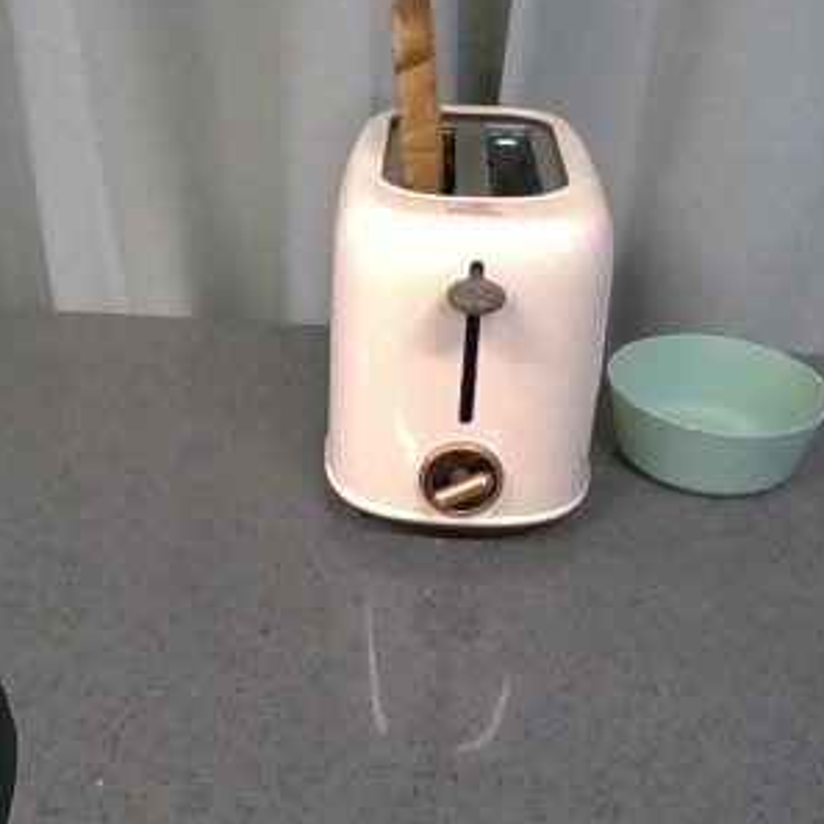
From the image, the width of the toaster is estimated at 0.123 m.
The distance from the camera to the toaster is 0.453 m.
